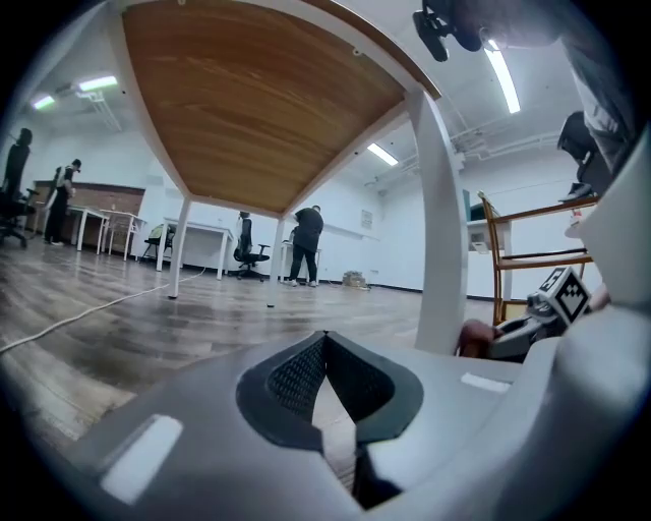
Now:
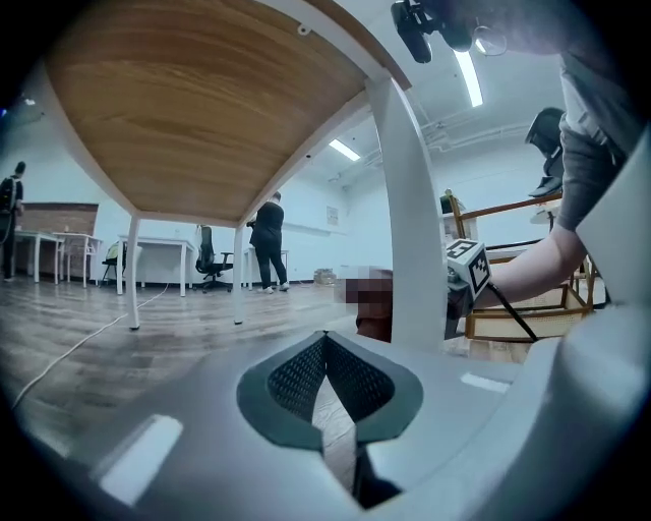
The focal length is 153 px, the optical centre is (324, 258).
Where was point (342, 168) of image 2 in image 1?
[379, 172]
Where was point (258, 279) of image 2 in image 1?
[289, 274]
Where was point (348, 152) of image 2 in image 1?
[386, 156]
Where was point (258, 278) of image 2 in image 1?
[289, 274]
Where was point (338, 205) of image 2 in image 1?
[373, 209]
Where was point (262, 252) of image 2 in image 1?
[298, 248]
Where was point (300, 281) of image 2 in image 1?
[329, 281]
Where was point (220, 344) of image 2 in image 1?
[251, 320]
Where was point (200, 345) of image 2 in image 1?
[234, 318]
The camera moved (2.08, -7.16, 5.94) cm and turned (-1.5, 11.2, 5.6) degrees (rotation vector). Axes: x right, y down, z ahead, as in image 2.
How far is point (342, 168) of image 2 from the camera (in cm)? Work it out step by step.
Same point in image 1: (379, 172)
Lens distortion: too large to triangulate
Estimated depth ≈ 396.2 cm
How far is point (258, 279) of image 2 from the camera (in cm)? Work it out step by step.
Same point in image 1: (289, 274)
Lens distortion: small
With the camera's turn undone = (289, 274) rotated by (1.5, -11.2, -5.6) degrees = (258, 276)
Parallax in y = 276 - 279 = -3 px, too small to triangulate
Estimated depth ≈ 302.6 cm
